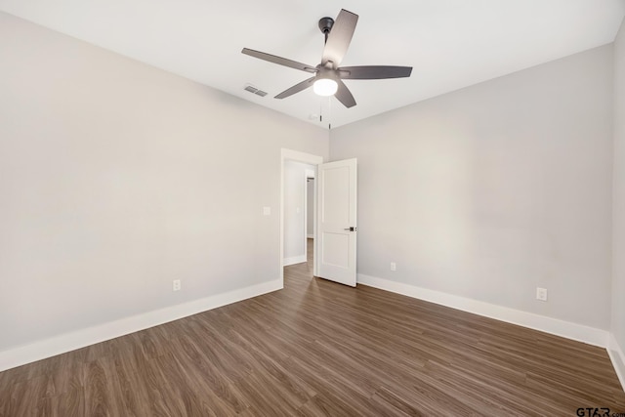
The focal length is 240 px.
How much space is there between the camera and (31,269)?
6.65ft

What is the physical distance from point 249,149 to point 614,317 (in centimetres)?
422

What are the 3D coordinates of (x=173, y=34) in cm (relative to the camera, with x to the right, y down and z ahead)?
(-125, -156, 218)

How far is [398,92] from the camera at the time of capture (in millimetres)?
3203

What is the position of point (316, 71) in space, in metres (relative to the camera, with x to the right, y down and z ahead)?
(0.04, -1.09, 1.94)

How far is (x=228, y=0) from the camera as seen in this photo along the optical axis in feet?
5.91

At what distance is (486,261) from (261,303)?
114 inches

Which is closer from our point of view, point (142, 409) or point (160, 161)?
point (142, 409)

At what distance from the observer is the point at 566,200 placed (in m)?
2.44

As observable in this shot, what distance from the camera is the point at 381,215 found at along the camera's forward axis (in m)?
3.95

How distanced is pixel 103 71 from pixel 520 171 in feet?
14.6

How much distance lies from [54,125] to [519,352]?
4.61m

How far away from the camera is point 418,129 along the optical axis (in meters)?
3.51

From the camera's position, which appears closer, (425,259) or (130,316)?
(130,316)

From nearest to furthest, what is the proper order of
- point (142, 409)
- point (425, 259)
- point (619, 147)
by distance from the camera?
point (142, 409) < point (619, 147) < point (425, 259)

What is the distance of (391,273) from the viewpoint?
3812mm

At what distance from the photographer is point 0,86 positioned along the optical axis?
1.92m

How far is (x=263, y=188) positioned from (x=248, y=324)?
1867 mm

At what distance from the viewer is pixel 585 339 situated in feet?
7.66

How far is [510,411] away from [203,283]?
306 centimetres

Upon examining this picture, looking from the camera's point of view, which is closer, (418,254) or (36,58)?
(36,58)

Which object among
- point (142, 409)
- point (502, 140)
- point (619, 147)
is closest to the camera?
point (142, 409)

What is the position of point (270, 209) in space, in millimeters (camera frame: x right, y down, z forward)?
(-662, 15, 3779)
